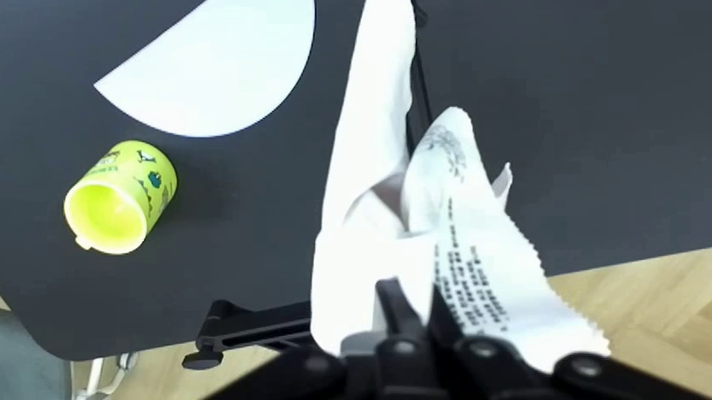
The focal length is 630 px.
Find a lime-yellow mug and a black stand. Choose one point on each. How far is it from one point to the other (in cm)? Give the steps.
Lime-yellow mug: pixel (123, 195), depth: about 61.7 cm
Black stand: pixel (260, 327), depth: about 55.1 cm
Difference in the image plane: about 18.5 cm
Depth difference = 61.7 - 55.1 = 6.6 cm
Total distance = sqrt(difference in the image plane^2 + depth difference^2) = sqrt(18.5^2 + 6.6^2) = 19.6 cm
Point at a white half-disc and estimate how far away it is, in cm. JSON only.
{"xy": [226, 54], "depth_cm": 60.8}
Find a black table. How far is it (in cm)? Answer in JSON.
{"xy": [628, 105], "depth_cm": 57.0}
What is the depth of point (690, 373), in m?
1.675
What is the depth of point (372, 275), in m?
0.163
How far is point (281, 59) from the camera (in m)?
0.602
